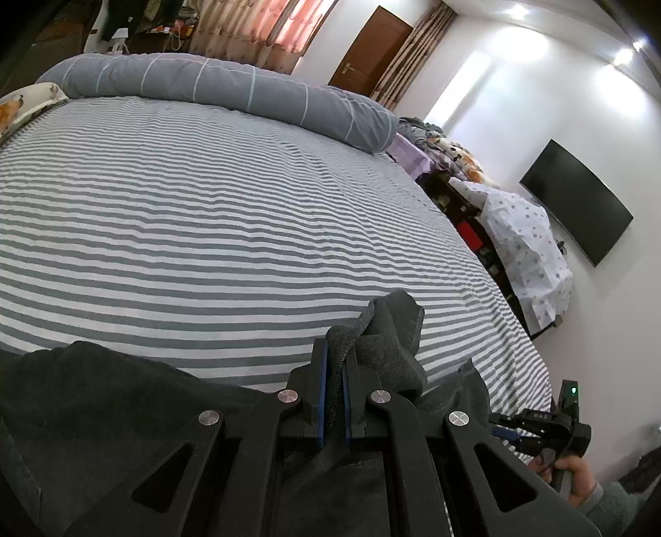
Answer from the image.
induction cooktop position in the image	no induction cooktop in this image
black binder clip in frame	no
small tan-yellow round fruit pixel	not in view
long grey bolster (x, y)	(231,91)
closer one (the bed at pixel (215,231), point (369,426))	point (369,426)
